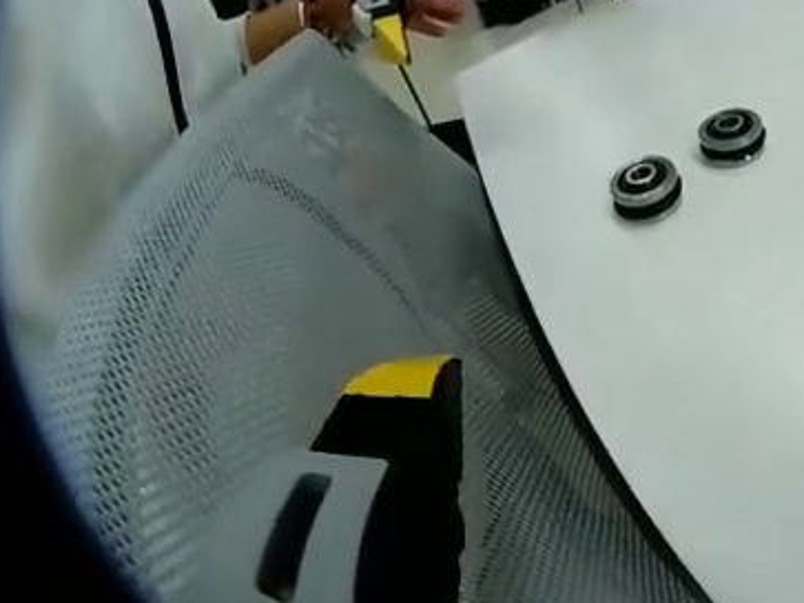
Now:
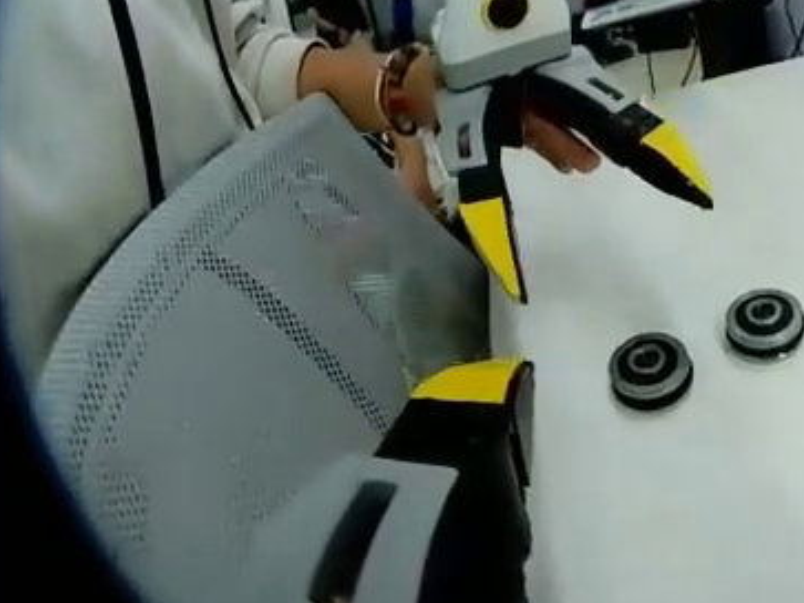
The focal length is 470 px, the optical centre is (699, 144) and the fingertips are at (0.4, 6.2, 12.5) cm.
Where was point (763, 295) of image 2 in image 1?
[726, 113]
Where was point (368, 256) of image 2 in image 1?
[374, 160]
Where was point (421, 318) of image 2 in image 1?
[427, 208]
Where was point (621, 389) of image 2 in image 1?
[620, 201]
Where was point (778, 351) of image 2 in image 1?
[744, 152]
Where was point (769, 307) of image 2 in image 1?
[733, 119]
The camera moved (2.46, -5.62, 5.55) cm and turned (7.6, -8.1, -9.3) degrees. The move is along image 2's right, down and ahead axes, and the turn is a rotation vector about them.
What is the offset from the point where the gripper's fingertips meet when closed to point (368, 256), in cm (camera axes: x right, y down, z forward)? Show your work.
Same point in image 1: (374, 160)
Lens distortion: too large to triangulate
Depth by eye ≈ 23.5 cm
Right of the camera ≈ -20.7 cm
Down from the camera ≈ 7.0 cm
Offset = (right, down, depth) - fingertips = (-20.7, 7.0, 23.5) - (0.4, 6.2, 12.5) = (-21.1, 0.8, 11.0) cm
Would closing now pinch that exact spot? no
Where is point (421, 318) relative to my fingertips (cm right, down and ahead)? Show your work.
Same point in image 1: (427, 208)
Lens distortion: too large to triangulate
Depth by eye ≈ 25.2 cm
Right of the camera ≈ -18.0 cm
Down from the camera ≈ 11.3 cm
Offset = (right, down, depth) - fingertips = (-18.0, 11.3, 25.2) - (0.4, 6.2, 12.5) = (-18.4, 5.1, 12.7) cm
Would closing now pinch that exact spot? no
